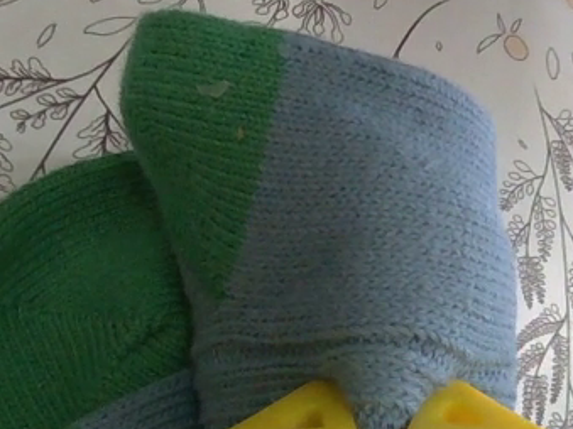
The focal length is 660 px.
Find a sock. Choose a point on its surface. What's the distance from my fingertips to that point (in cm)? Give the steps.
Where the fingertips would meet: at (380, 422), depth ≈ 9.4 cm
Sock: at (321, 173), depth ≈ 9.5 cm
Ahead = object depth − fingertip depth = 9.5 − 9.4 = 0.1 cm
Right of the fingertips ≈ -0.8 cm
Down from the fingertips ≈ -3.6 cm
Straight-line distance = √(ahead² + right² + down²) = √(0.1² + (-0.8)² + (-3.6)²) = 3.7 cm
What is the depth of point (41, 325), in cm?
10.8
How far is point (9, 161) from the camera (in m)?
0.124
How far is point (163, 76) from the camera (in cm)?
9.9
